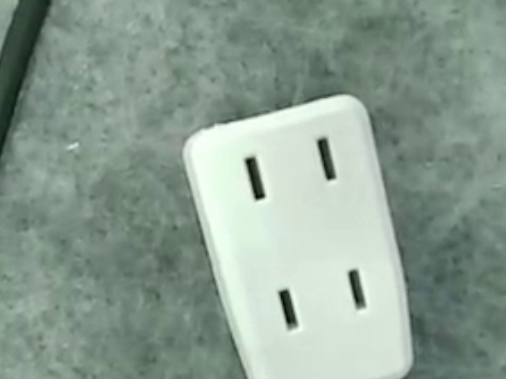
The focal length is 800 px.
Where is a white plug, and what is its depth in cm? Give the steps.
Pixel: (288, 186)
Opposite edges: (221, 292), (398, 247)
Size in pixels = sqrt((398 - 221)^2 + (292 - 247)^2) = 183 px
True size ≈ 3.0 cm
Depth = focal length * true size / size in pixels = 800 * 3.0 / 183 = 13.1 cm
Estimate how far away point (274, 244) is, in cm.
12.9
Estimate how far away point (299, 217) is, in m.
0.13
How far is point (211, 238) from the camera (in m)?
0.13
